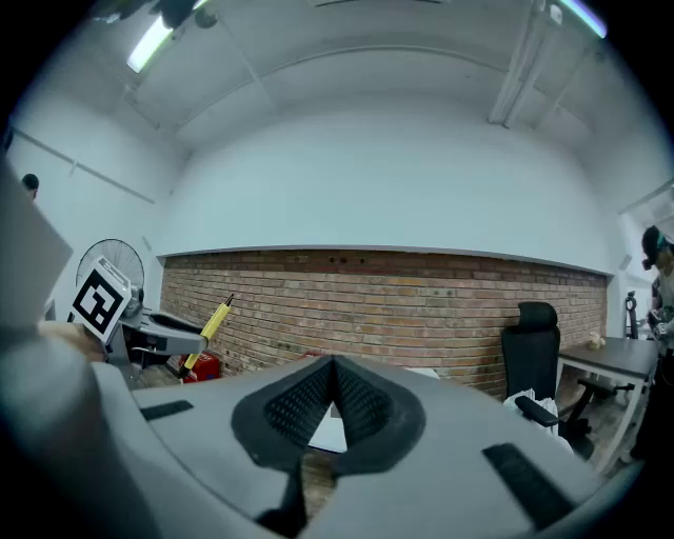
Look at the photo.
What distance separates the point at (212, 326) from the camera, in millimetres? approx. 201 millimeters
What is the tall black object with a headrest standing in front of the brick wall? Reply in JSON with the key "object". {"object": "office chair"}
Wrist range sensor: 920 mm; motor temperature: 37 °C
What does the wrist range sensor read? 920 mm
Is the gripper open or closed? The gripper's fingertips look closed together.
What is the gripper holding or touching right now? The gripper isn't holding anything between its fingers.
